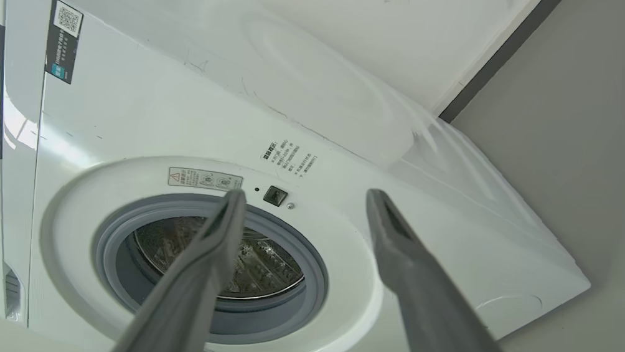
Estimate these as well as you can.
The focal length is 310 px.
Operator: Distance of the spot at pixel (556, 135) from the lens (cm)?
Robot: 60.6 cm
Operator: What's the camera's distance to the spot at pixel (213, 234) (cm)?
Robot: 8.8 cm
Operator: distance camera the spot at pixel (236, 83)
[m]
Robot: 0.275 m
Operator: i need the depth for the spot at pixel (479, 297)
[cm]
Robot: 42.9 cm
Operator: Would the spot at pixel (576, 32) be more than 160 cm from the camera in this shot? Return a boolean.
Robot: false
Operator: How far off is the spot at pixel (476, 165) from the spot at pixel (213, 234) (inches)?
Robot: 25.0 in
